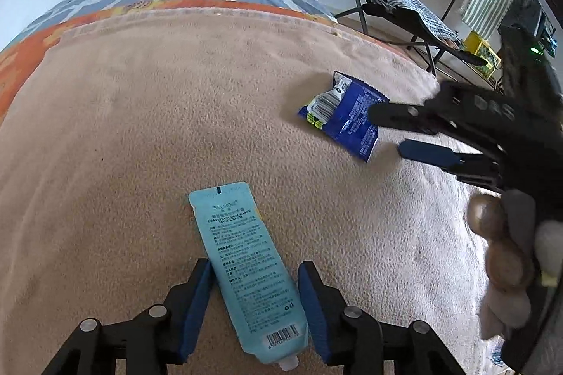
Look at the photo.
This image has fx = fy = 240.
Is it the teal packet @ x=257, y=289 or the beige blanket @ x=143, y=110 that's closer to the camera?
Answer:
The teal packet.
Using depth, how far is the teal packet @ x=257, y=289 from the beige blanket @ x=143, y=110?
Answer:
~148 millimetres.
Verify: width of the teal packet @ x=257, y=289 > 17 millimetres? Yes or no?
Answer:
Yes.
